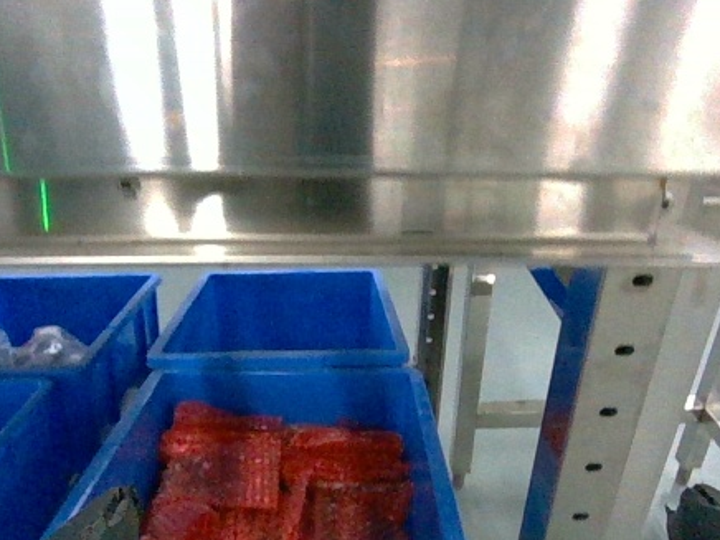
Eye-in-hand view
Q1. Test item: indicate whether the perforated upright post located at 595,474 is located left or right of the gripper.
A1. right

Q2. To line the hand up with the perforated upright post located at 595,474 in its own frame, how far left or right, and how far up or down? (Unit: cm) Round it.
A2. 17 cm right, then 25 cm down

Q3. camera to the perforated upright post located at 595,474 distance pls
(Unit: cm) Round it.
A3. about 48 cm

